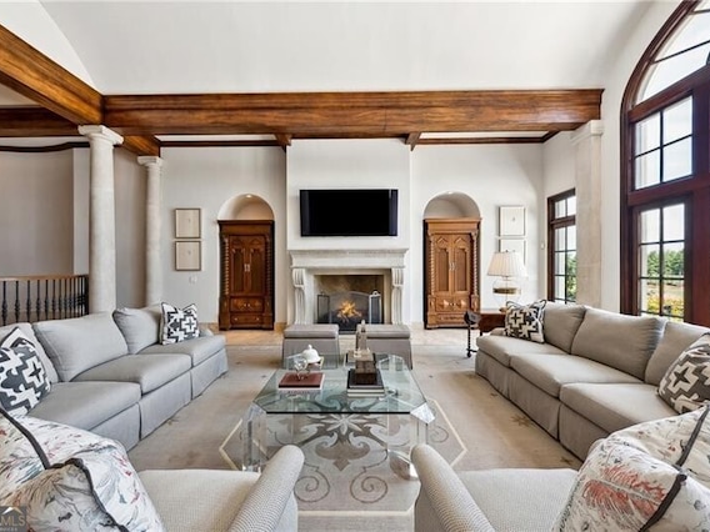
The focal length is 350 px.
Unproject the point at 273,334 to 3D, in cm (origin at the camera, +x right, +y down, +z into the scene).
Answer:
(-145, 120, 624)

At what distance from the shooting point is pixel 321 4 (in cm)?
379

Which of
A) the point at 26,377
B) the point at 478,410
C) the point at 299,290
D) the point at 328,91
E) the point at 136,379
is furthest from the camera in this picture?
the point at 299,290

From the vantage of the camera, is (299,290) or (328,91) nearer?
(328,91)

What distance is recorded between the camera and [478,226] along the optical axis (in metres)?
6.60

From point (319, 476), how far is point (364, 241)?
4.50 metres

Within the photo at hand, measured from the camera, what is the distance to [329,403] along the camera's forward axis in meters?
2.26

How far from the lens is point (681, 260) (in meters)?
3.64

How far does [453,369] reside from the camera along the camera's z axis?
420 centimetres

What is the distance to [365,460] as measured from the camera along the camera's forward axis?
225 centimetres

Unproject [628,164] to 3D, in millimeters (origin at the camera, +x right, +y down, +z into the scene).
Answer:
(3278, -1224, 4327)

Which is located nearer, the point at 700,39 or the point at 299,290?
the point at 700,39

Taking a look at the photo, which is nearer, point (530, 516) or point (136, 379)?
point (530, 516)

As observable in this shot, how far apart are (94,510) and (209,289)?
20.7 ft

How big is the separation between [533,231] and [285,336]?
503 cm

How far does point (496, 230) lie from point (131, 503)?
6733mm

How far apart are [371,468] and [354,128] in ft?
12.8

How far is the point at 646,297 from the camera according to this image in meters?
4.16

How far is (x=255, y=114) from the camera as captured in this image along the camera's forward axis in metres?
4.52

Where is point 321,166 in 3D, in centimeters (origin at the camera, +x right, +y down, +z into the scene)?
(-58, -173, 618)

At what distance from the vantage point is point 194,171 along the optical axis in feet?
21.3

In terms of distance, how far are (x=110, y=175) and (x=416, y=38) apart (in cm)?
426

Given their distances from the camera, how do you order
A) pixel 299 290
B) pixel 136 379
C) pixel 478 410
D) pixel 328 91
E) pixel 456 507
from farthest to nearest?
pixel 299 290, pixel 328 91, pixel 478 410, pixel 136 379, pixel 456 507
